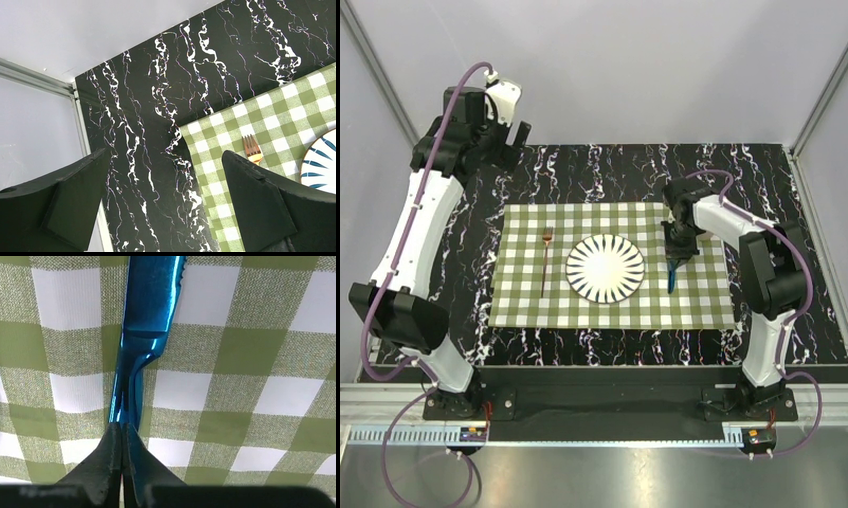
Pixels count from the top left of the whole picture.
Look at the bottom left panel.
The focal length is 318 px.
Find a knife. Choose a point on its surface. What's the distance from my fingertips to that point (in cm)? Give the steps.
Where the fingertips would meet: at (121, 431), depth ≈ 14.9 cm
Knife: at (155, 289), depth ≈ 11.7 cm
Forward = object depth - fingertip depth = 11.7 - 14.9 = -3.2 cm
Right of the fingertips ≈ 1.3 cm
Down from the fingertips ≈ -5.6 cm
Distance = √(forward² + right² + down²) = √((-3.2)² + 1.3² + (-5.6)²) = 6.6 cm
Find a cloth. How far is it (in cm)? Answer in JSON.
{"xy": [268, 354], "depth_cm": 13.5}
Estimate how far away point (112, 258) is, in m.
0.111
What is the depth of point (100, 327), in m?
0.129
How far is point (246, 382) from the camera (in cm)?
14.6
